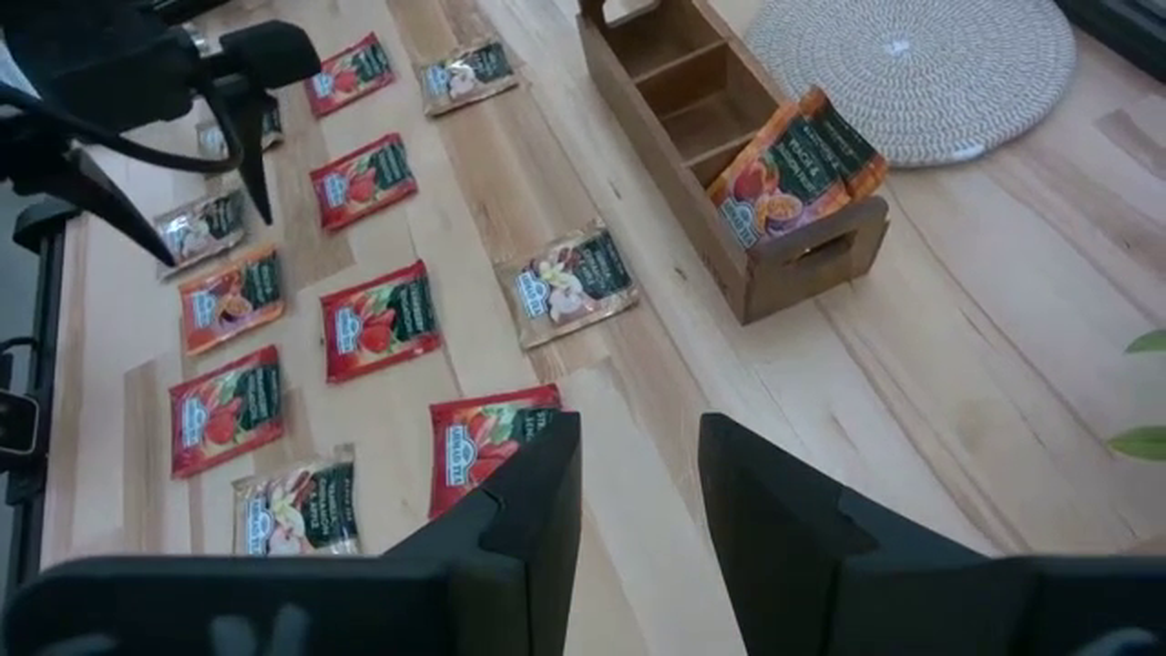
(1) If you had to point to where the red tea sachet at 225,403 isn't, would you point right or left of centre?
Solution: Right.
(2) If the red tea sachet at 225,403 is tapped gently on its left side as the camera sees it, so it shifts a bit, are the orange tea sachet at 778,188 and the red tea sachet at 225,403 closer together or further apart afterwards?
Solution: Closer together.
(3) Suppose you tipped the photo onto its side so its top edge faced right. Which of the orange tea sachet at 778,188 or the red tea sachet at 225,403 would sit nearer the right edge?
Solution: The orange tea sachet.
